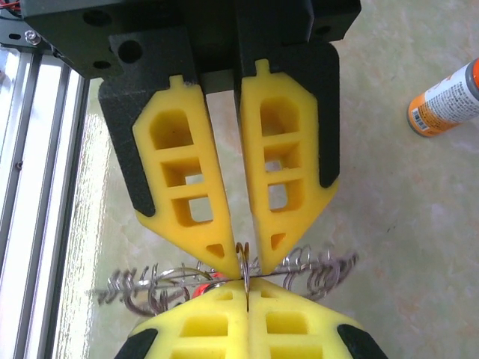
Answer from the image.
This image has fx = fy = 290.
Is the gripper going to be short of the orange-capped bottle at (x=447, y=105) even after moving 50 centimetres in the direction it points?
no
up or down in the cam view to aim at the orange-capped bottle at (x=447, y=105)
up
does the gripper need to shift right to line up with the orange-capped bottle at (x=447, y=105)
yes
